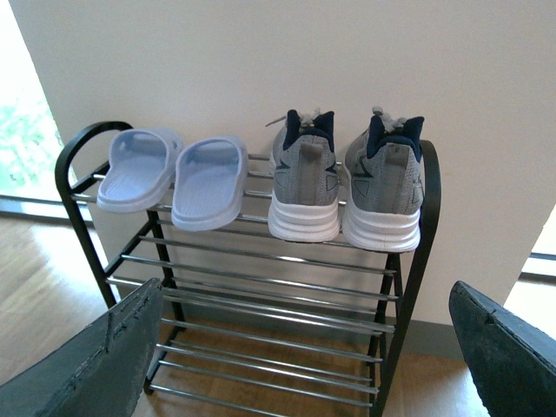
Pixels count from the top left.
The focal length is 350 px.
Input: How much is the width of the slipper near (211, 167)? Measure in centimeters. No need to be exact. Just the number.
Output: 10
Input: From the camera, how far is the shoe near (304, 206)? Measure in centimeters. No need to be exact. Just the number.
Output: 38
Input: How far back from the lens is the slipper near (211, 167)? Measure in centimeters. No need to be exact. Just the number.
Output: 50
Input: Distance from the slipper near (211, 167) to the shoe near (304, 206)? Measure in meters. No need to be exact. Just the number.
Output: 0.19
